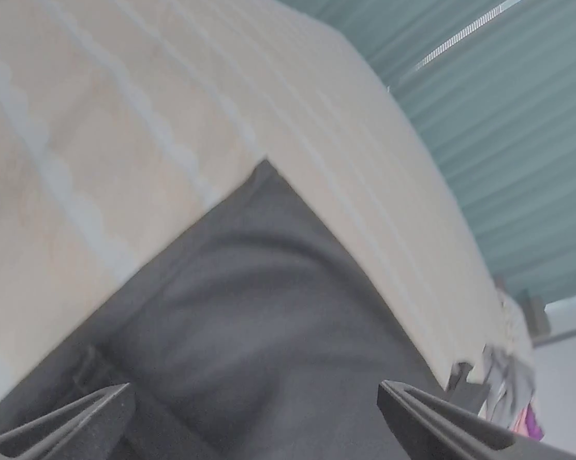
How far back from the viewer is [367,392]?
0.200 m

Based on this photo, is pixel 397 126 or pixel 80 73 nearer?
pixel 80 73

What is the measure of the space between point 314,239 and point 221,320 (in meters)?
0.107

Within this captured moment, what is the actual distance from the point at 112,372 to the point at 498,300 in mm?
1655

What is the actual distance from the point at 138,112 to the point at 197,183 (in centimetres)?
6.5

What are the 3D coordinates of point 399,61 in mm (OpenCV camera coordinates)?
(606, -901, 1278)

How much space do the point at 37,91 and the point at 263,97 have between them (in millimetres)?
216

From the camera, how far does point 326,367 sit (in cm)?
18.1

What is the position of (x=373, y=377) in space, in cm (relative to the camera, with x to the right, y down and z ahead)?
(7.8, 12.8, 21.3)

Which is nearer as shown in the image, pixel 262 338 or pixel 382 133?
pixel 262 338

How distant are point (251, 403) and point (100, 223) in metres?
0.128

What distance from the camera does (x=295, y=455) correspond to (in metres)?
0.133

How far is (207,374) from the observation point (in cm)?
12.1

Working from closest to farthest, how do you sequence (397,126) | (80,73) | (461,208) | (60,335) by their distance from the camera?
(60,335), (80,73), (397,126), (461,208)

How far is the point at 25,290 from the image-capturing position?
81 mm

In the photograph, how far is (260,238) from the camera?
0.600 feet

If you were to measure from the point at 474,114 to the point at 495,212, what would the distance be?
569mm

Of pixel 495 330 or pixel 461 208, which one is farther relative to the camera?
pixel 461 208

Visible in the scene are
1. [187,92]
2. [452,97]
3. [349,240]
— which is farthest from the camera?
[452,97]

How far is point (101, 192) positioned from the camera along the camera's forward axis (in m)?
0.124

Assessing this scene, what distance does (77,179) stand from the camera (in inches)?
4.58

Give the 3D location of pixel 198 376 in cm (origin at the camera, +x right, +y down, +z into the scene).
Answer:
(-4.4, 7.3, 11.8)

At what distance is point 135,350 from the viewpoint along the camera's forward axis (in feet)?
0.338
